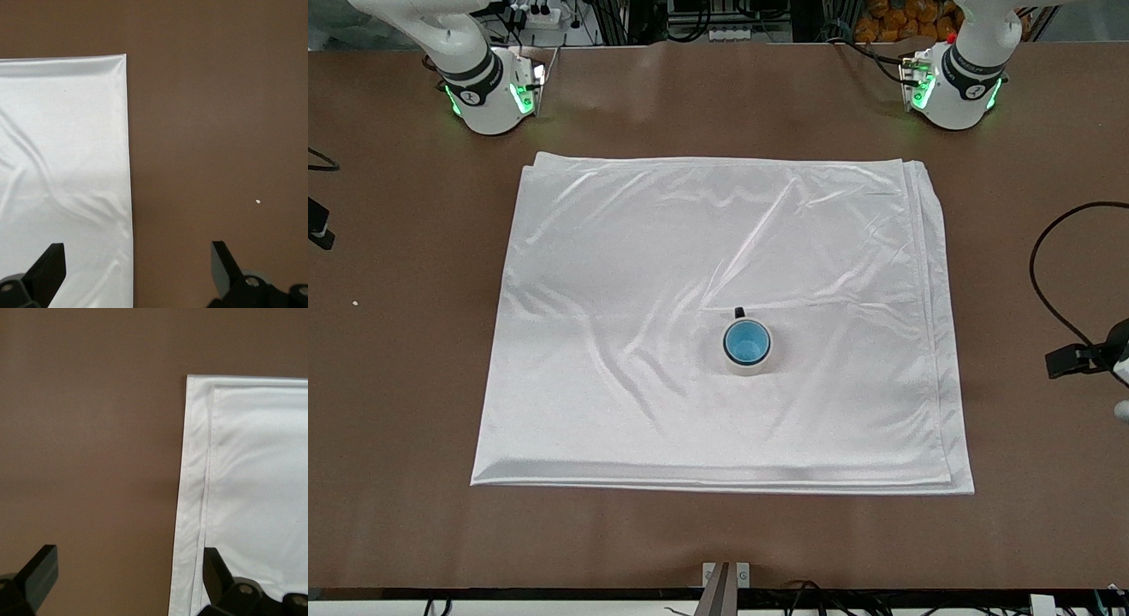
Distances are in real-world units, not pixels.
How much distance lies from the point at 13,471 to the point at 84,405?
17.3 centimetres

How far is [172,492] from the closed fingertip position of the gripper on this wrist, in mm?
281

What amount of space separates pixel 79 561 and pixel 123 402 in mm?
299

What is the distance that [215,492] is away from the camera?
0.438 m

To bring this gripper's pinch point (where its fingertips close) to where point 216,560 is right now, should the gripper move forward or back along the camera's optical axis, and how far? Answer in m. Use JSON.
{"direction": "back", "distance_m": 0.032}

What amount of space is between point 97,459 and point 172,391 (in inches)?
6.74

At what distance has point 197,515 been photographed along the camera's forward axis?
0.444 meters

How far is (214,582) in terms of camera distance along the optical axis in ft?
0.404

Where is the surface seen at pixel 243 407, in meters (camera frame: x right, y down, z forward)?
(0.149, -0.092, 0.419)

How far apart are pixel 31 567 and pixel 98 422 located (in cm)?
32.7

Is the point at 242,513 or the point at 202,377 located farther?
the point at 242,513

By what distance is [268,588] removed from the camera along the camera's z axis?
459mm

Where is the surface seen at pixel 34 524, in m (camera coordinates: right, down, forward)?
(-0.217, 0.113, 0.444)

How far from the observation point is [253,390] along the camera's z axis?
414 millimetres

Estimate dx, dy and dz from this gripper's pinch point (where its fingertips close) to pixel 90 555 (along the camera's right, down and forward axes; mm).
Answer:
(-101, 108, 289)

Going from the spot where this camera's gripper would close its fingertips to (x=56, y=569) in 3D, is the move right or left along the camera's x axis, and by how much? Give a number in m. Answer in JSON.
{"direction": "left", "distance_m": 0.044}

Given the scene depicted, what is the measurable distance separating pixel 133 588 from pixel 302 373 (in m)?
0.480

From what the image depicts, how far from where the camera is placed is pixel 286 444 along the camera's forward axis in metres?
0.429

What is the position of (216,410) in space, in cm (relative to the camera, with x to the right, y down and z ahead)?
(10.3, -8.6, 41.9)

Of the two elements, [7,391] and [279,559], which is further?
[279,559]

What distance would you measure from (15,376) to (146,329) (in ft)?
0.769

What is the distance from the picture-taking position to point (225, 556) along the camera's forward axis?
452mm

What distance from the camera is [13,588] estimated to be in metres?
0.103

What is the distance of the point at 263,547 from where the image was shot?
1.478ft
